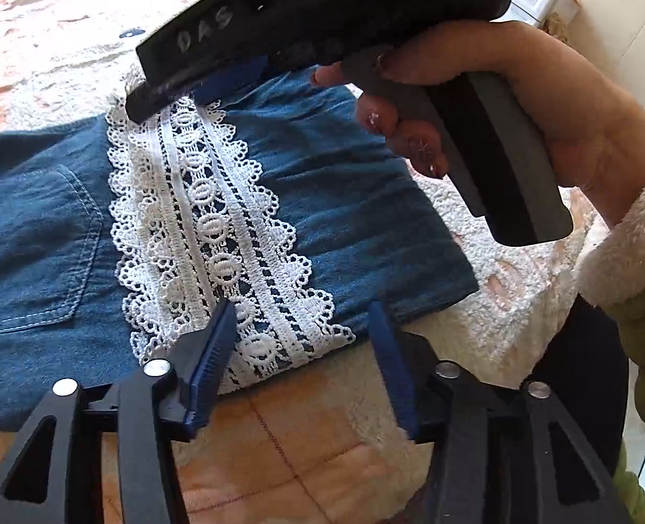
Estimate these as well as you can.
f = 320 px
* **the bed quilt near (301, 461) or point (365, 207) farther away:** point (365, 207)
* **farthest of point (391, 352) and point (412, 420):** point (391, 352)
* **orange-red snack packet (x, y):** no orange-red snack packet in view
